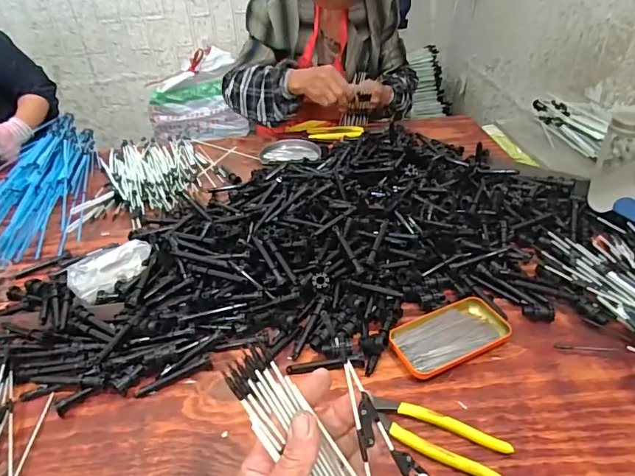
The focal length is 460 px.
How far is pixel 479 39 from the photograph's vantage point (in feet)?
5.00

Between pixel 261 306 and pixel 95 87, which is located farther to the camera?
pixel 95 87

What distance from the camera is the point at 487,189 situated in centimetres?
77.7

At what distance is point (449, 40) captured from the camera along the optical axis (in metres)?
1.66

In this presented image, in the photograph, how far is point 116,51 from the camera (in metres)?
1.60

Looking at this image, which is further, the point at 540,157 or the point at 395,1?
the point at 395,1

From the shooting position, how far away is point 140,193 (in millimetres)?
865

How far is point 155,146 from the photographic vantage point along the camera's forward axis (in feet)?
3.46

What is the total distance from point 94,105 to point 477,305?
161.0 cm

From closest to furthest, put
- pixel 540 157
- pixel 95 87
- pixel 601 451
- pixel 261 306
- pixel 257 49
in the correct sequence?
pixel 601 451 < pixel 261 306 < pixel 540 157 < pixel 257 49 < pixel 95 87

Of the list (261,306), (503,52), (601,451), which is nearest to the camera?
(601,451)

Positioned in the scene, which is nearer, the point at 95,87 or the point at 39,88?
the point at 39,88

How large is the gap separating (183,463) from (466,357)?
0.34 meters

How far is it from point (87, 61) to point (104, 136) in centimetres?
27.7

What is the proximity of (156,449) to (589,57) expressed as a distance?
3.753ft

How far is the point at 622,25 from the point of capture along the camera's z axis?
3.017 feet

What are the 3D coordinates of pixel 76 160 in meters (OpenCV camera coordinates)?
(-0.514, -0.166, 0.969)

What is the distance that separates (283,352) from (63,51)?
151.9 cm

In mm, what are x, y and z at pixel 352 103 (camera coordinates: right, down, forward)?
(85, -322, 1089)

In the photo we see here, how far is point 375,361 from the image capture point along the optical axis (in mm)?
558

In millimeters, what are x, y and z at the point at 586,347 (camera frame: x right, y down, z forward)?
(335, 136, 567)

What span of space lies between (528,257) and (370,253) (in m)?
0.24

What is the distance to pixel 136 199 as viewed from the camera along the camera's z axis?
85.1cm
